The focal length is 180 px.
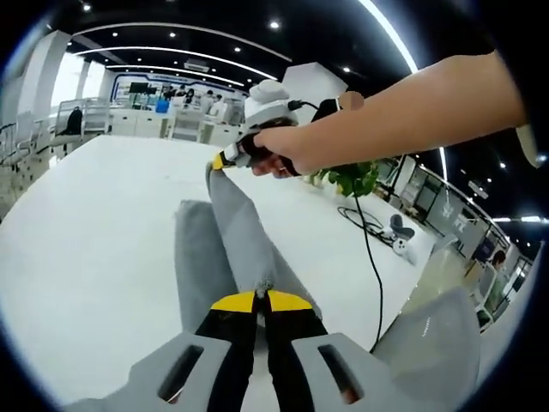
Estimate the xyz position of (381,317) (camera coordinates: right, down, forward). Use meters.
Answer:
(0.229, 0.218, 0.266)

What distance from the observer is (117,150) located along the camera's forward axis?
0.535m

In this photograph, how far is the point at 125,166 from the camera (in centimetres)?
44.7

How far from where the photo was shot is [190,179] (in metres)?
0.525

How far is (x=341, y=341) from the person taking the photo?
5.2 centimetres

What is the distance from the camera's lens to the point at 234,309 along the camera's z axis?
0.083 m

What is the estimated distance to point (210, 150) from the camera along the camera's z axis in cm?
92.8

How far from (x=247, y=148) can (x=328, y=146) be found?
13.2 centimetres

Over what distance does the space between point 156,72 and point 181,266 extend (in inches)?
288.64

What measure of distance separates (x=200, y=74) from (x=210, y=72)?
0.371 meters

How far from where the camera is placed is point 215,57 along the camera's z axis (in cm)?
365.6

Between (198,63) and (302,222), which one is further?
(198,63)

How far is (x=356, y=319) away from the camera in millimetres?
252

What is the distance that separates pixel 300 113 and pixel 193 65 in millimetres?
4538

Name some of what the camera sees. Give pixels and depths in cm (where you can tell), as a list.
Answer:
- green plant [353, 178]: 72.5 cm
- black cable [369, 247]
- white table [94, 232]
- grey towel [226, 242]

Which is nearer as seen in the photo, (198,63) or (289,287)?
(289,287)

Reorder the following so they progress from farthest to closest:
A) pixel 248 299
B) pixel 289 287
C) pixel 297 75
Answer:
pixel 297 75 → pixel 289 287 → pixel 248 299

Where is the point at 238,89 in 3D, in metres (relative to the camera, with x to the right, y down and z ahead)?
(-1.050, -4.271, 5.465)
